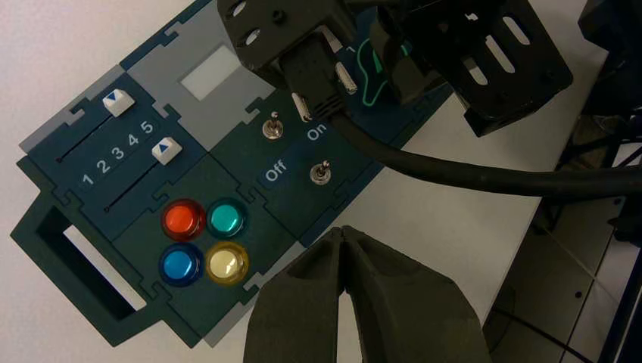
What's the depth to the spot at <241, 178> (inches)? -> approx. 10.2 in
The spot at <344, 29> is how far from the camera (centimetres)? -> approx. 12.4 cm
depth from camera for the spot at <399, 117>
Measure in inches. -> approx. 10.8 in
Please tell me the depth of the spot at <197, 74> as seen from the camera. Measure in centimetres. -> approx. 27.2 cm
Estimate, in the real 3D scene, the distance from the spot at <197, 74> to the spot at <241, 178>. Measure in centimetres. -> approx. 9.6 cm
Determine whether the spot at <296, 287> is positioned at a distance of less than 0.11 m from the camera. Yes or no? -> yes
